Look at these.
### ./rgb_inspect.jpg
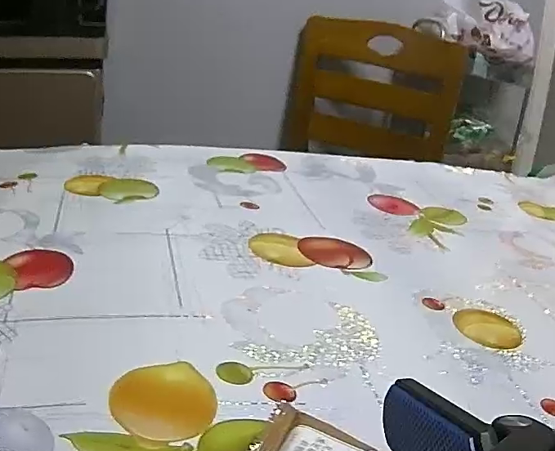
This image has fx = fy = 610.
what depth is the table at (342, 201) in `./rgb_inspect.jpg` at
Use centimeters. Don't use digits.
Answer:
Sixty centimetres
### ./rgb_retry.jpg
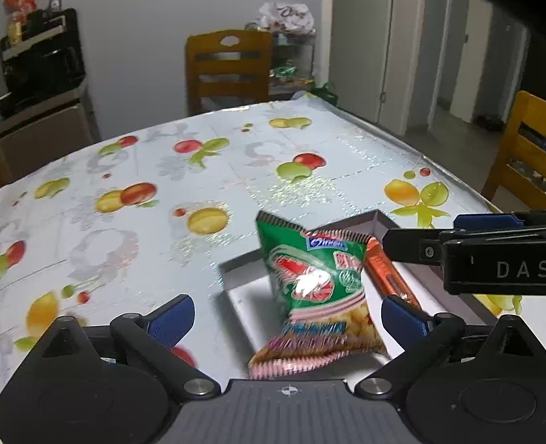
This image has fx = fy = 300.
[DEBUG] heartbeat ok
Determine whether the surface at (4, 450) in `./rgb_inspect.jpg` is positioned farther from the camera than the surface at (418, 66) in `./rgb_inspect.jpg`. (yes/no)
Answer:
No
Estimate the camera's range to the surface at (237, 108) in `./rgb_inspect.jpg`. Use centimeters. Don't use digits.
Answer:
One hundred fifty-eight centimetres
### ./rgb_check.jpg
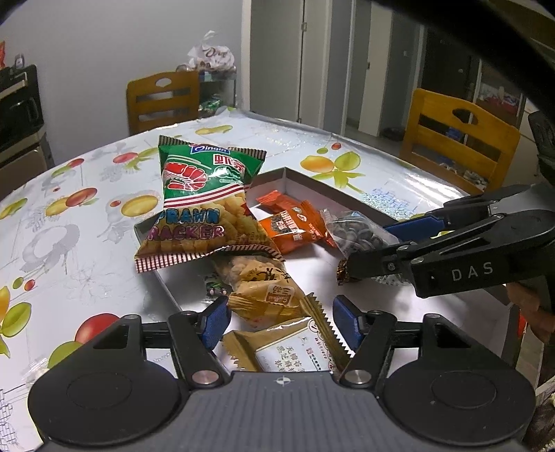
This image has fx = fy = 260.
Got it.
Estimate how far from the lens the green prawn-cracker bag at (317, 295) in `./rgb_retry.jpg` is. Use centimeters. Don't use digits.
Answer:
Twenty centimetres
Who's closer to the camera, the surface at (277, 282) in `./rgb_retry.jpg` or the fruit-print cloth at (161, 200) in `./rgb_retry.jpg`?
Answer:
The surface at (277, 282) in `./rgb_retry.jpg`
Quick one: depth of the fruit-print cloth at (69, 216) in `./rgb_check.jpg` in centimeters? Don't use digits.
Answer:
Twenty-eight centimetres
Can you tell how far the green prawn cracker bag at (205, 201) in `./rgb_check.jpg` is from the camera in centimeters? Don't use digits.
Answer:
Seventeen centimetres
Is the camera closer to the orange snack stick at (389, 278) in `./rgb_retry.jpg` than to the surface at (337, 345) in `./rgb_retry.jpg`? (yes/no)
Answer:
No
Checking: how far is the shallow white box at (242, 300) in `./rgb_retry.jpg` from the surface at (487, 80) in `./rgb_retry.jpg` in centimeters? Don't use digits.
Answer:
Three hundred sixty centimetres
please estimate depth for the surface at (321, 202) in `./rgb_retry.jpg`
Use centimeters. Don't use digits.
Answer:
Forty centimetres
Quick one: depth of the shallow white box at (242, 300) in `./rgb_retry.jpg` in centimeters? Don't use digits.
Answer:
Twenty-eight centimetres
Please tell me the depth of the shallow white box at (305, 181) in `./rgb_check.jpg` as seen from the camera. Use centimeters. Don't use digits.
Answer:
Thirty centimetres
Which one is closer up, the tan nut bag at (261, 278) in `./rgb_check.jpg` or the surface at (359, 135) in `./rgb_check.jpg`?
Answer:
The tan nut bag at (261, 278) in `./rgb_check.jpg`
